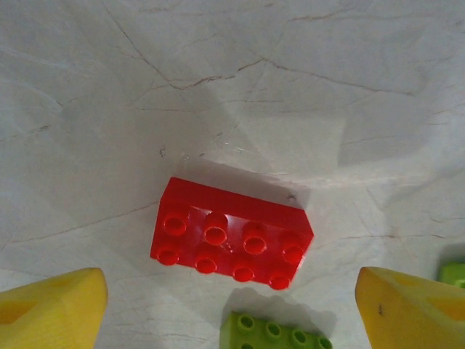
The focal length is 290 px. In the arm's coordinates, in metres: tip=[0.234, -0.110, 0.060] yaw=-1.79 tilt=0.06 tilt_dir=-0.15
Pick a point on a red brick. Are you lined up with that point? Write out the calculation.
Red brick: pixel (231, 234)
Going straight down, the gripper lands at: (230, 237)
Error right in the image: about 0.001 m
Error up in the image: about 0.001 m
Image right, in the arm's axes = (cos(yaw), sin(yaw)) = (cos(-1.79), sin(-1.79)) = (-0.217, -0.976)
Image up, in the arm's axes = (-sin(yaw), cos(yaw)) = (0.976, -0.217)
Move = error right * image right + error up * image up = 0.001 * (-0.217, -0.976) + 0.001 * (0.976, -0.217) = (0.001, -0.001) m
Target = tip + move = (0.234, -0.110) + (0.001, -0.001) = (0.235, -0.111) m
Length of the move = sqrt(0.001^2 + (-0.001)^2) = 0.001 m
Lined up (within 0.02 m)? 0.001 < 0.02, so yes
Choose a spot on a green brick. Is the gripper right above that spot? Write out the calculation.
Green brick: pixel (272, 334)
Going straight down, the gripper lands at: (230, 237)
Error right in the image: about 0.022 m
Error up in the image: about -0.069 m
Image right, in the arm's axes = (cos(yaw), sin(yaw)) = (cos(-1.79), sin(-1.79)) = (-0.217, -0.976)
Image up, in the arm's axes = (-sin(yaw), cos(yaw)) = (0.976, -0.217)
Move = error right * image right + error up * image up = 0.022 * (-0.217, -0.976) + (-0.069) * (0.976, -0.217) = (-0.072, -0.006) m
Target = tip + move = (0.234, -0.110) + (-0.072, -0.006) = (0.162, -0.116) m
Length of the move = sqrt((-0.072)^2 + (-0.006)^2) = 0.072 m
Lined up (within 0.02 m)? 0.072 >= 0.02, so no
